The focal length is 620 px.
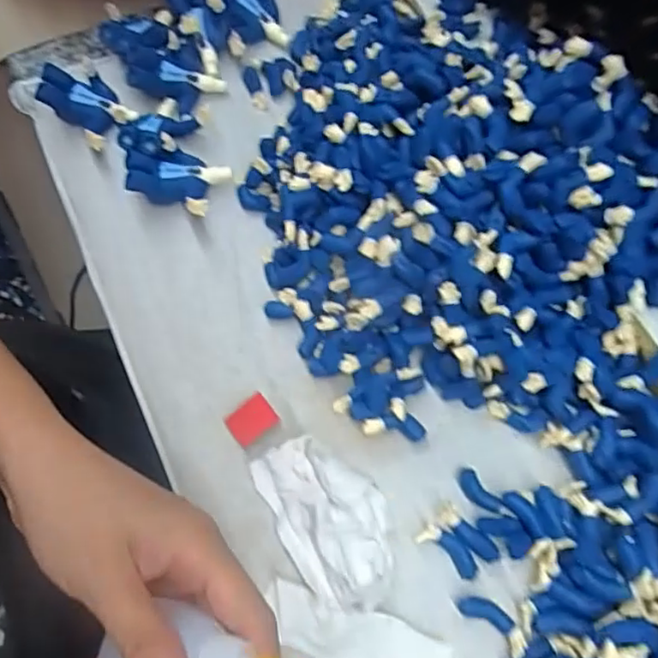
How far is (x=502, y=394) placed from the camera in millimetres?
303

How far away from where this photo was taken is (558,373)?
290mm

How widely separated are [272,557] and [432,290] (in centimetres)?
14.3

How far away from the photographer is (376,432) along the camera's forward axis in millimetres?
301

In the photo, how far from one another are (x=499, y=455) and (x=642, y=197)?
13.4cm

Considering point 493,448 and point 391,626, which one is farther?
point 493,448

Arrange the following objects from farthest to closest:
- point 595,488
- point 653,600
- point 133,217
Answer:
point 133,217, point 595,488, point 653,600

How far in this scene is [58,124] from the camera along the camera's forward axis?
35.9 centimetres

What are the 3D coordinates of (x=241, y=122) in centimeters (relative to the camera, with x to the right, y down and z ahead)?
(-5.4, -12.3, 36.5)

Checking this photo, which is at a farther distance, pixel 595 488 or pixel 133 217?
pixel 133 217

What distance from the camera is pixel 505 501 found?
0.935 ft

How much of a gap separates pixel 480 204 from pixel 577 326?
0.073 m

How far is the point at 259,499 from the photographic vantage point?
0.941 feet

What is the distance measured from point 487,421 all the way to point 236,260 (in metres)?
0.152

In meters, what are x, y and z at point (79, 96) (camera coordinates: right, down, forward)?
(-0.145, -0.133, 0.342)

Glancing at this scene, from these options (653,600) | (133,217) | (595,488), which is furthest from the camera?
(133,217)

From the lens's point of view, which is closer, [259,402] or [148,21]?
[259,402]

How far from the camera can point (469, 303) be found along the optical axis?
11.43 inches

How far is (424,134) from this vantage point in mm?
304

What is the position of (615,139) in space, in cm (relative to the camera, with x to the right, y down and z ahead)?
(12.5, -8.4, 29.2)

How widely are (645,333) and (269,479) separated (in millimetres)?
190

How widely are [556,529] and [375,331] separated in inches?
4.64

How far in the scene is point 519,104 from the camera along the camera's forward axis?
285 mm
